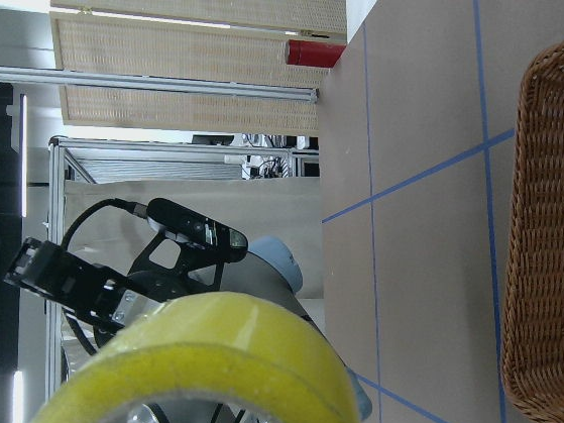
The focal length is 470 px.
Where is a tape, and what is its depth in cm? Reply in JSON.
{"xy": [225, 347], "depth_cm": 10.3}
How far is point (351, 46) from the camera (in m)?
1.115
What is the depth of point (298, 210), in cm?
195.3
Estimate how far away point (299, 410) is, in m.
0.103
